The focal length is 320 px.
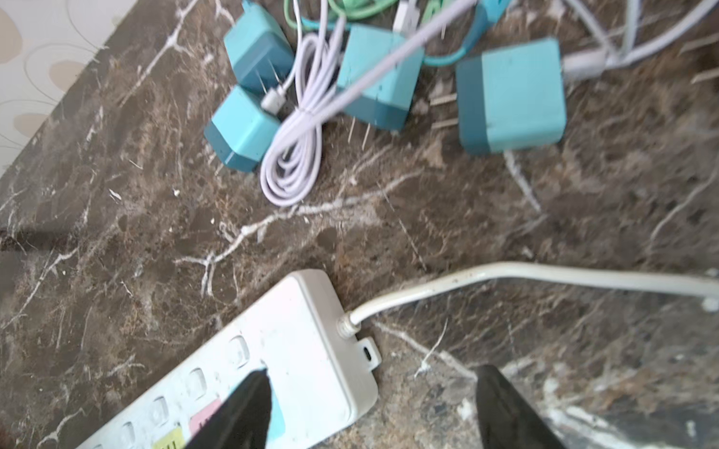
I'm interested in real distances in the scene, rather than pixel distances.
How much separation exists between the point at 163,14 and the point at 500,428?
1.418 feet

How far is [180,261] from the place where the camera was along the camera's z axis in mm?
285

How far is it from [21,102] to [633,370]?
0.714 metres

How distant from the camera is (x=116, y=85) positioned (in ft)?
1.205

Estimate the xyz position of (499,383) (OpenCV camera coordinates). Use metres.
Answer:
(0.036, 0.037, 0.083)

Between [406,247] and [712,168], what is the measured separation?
13.6 centimetres

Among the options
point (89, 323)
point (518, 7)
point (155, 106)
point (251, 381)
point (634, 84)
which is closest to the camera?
point (251, 381)

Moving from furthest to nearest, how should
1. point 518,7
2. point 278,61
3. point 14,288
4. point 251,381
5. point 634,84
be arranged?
point 14,288, point 278,61, point 518,7, point 634,84, point 251,381

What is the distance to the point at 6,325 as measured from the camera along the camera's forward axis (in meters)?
0.447

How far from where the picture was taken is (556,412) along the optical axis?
0.479 ft

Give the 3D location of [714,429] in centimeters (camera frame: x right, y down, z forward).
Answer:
(13.5, 7.2, 12.1)

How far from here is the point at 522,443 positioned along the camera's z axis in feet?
0.217

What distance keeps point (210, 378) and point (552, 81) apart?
0.241 meters

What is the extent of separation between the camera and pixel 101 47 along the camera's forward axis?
43.5cm

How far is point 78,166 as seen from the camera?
39.2cm

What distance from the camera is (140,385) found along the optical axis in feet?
0.980

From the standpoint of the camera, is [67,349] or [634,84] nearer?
[634,84]

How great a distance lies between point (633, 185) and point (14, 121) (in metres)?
0.730

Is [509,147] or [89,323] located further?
[89,323]

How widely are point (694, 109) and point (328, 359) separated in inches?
7.70

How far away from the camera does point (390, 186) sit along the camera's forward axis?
193 millimetres

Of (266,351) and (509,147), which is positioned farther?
(266,351)

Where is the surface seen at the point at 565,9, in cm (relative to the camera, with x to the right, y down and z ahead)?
(10.4, -10.1, 14.9)
